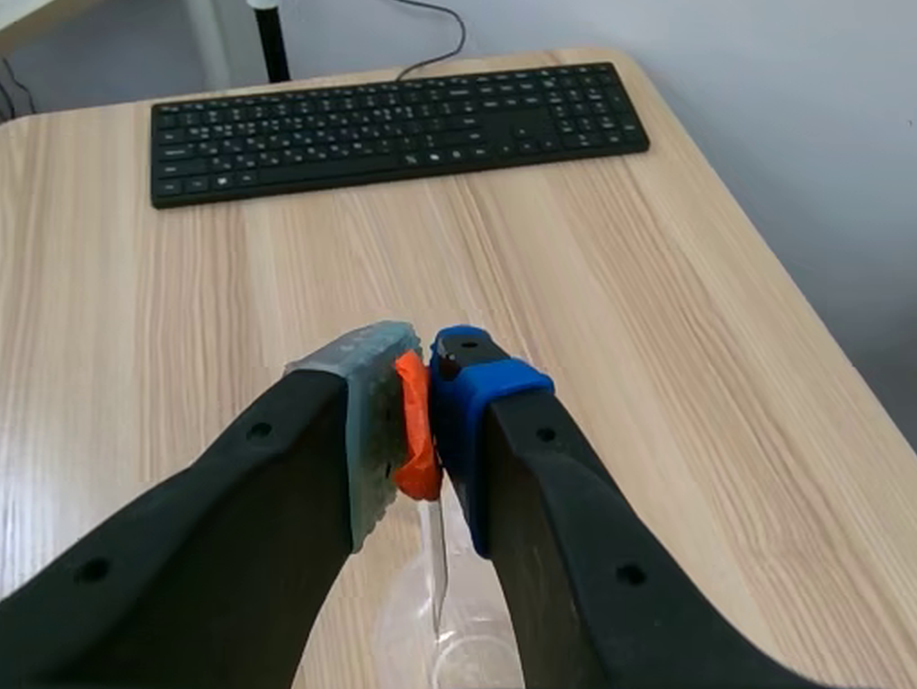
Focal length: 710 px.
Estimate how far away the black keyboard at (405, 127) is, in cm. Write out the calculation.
True size ≈ 41.0 cm
Edge pixels: (152, 157), (630, 101)
Size in pixels = √((630 - 152)² + (157 - 101)²) = 481 px
Distance = focal length × true size / size in pixels = 710 × 41.0 / 481 = 60.5 cm
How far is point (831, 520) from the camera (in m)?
0.42
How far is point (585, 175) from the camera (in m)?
0.59
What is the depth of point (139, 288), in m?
0.50
